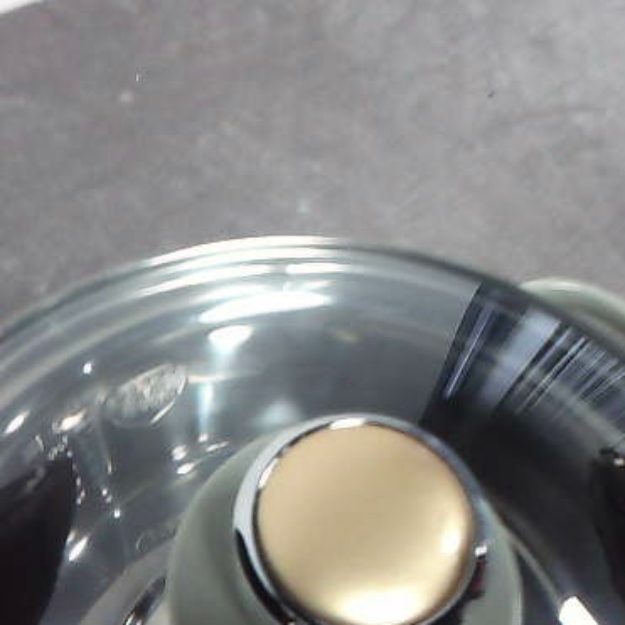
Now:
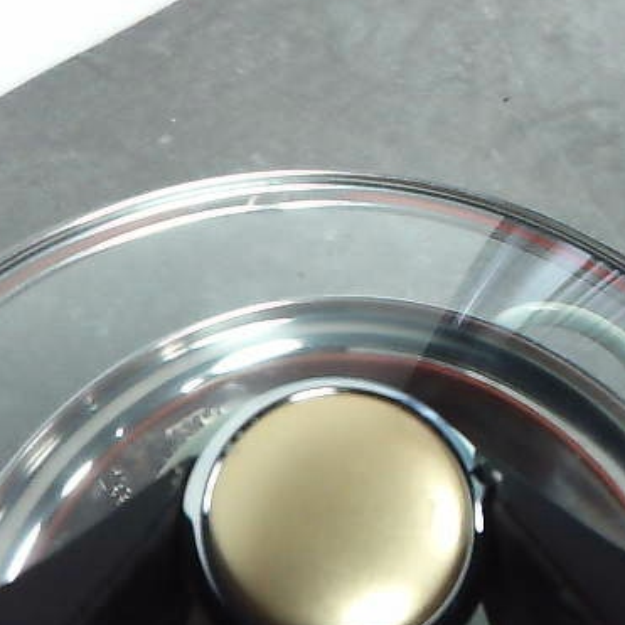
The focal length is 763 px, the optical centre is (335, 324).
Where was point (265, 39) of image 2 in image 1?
[241, 9]
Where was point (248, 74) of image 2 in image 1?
[222, 42]
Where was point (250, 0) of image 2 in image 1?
out of view
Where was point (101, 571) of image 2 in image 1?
on the gripper
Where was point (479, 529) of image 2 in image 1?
moved
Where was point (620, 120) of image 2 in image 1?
[606, 126]
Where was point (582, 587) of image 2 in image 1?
on the gripper
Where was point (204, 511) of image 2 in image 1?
moved
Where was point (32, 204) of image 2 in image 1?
out of view
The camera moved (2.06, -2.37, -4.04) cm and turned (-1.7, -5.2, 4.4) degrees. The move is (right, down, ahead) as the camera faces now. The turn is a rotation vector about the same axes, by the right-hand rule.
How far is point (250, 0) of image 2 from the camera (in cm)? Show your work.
Match in image 1: out of view, so can't triangulate
Depth ≈ 67.9 cm
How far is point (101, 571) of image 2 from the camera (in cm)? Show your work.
Match in image 1: it moves with the camera, so can't triangulate
Depth ≈ 9.2 cm
